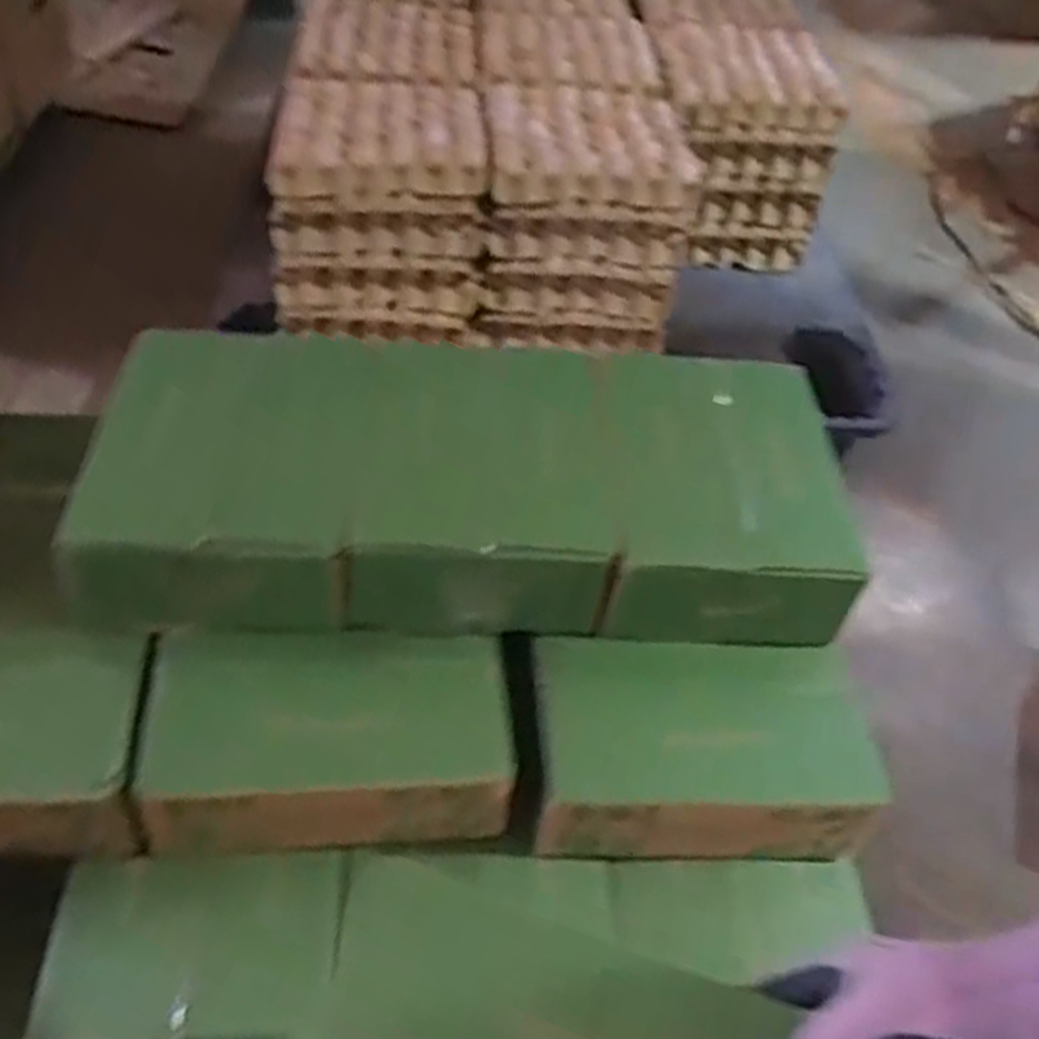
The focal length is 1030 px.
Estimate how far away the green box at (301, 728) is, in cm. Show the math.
Opposite edges: (137, 743), (513, 743)
Real span ≈ 28.1 cm
Span in the image = 513 - 137 = 376 px
Distance = focal length × real span / span in the image = 1030 × 28.1 / 376 = 77.0 cm
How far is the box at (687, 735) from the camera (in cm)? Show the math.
Opposite edges: (538, 751), (878, 751)
Real span ≈ 26.3 cm
Span in the image = 878 - 538 = 340 px
Distance = focal length × real span / span in the image = 1030 × 26.3 / 340 = 79.7 cm
